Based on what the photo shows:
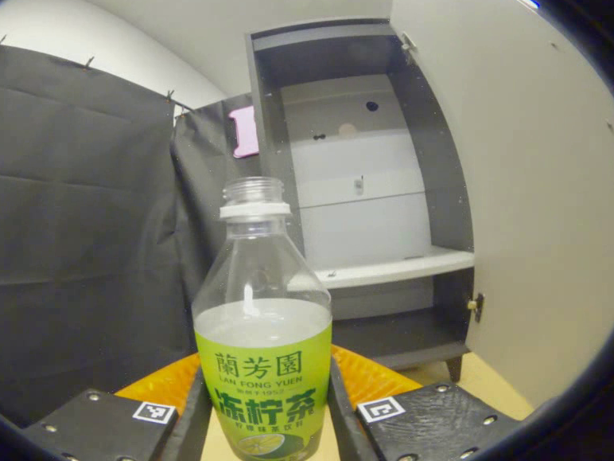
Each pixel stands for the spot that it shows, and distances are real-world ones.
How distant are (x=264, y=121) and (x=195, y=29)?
2.35 meters

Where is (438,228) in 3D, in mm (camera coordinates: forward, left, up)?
(636, -366, 2)

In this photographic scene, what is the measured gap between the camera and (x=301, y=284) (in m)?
0.10

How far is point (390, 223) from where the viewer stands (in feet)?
2.39

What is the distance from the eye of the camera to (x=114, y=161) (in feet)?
2.80

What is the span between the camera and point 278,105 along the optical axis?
2.129 feet

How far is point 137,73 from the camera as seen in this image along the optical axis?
130.3 centimetres

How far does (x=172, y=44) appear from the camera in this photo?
1.64m

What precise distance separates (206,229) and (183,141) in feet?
2.03

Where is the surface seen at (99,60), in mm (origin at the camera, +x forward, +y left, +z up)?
(917, 1368, 1355)

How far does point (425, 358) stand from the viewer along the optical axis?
1.380ft

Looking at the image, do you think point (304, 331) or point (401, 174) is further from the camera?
point (401, 174)

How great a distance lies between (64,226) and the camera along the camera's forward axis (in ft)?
2.00

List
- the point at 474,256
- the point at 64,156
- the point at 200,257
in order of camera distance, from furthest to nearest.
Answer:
the point at 200,257 > the point at 64,156 > the point at 474,256

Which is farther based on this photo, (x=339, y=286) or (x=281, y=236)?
(x=339, y=286)

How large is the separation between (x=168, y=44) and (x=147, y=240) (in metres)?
2.38

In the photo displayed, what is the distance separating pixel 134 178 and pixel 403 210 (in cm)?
112.7

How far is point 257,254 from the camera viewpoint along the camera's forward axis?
0.335 ft

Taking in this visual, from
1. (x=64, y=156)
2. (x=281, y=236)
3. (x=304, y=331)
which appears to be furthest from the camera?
(x=64, y=156)

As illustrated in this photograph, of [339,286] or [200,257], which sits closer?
[339,286]

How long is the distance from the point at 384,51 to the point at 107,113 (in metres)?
1.21

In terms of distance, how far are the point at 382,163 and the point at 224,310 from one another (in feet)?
2.41

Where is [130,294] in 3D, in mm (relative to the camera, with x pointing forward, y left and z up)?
(842, 719, -322)
